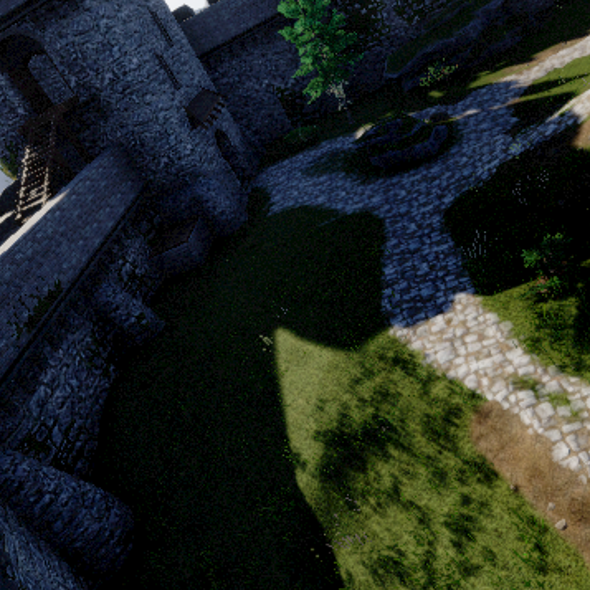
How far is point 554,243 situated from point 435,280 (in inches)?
154

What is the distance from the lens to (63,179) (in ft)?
93.2

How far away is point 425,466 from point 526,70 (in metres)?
22.6

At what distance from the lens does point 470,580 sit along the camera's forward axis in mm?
11261

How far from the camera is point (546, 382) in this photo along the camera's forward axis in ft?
39.8

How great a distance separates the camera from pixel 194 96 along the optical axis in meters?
30.3

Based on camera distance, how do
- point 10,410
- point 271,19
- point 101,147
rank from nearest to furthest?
point 10,410, point 101,147, point 271,19

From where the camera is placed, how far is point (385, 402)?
14.7 m

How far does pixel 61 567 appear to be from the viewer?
15489 millimetres

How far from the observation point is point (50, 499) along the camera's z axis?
52.6ft

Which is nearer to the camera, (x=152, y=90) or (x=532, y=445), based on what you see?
(x=532, y=445)

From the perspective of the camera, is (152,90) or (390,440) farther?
(152,90)

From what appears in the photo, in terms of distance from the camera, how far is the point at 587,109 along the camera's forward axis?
1599cm

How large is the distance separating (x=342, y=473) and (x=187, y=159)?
1901cm

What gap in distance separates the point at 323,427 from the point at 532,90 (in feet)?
63.6

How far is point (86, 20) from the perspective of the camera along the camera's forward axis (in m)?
23.6

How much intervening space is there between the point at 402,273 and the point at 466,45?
67.5 feet

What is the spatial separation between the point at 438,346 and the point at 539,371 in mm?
2812

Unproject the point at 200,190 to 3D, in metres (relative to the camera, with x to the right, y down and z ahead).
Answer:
(-5.04, -5.71, 27.84)

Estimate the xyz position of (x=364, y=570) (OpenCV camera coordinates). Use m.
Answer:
(1.60, 6.20, 13.05)

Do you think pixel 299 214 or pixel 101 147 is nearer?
pixel 299 214

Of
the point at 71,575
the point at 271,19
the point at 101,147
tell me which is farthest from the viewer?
the point at 271,19

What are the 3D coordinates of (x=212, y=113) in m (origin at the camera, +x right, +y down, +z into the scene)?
(-5.22, -11.62, 32.25)
